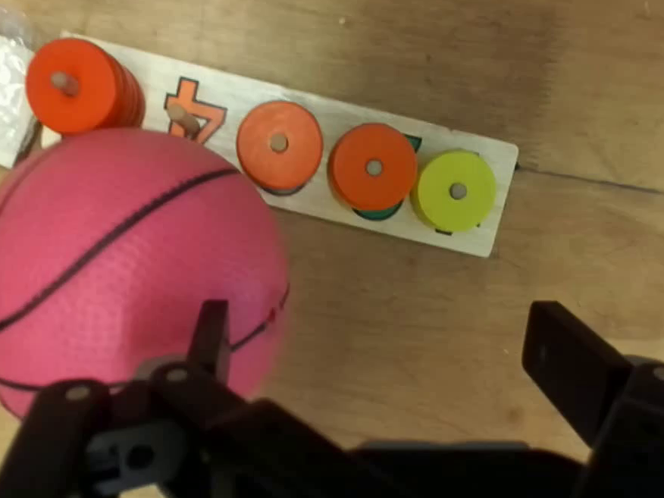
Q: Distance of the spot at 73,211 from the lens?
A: 15.1 cm
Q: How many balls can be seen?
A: One ball
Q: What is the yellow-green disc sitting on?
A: It is on a peg at the end of the wooden board.
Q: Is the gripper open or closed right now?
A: It is open
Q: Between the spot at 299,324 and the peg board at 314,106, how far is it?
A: 10.5 cm
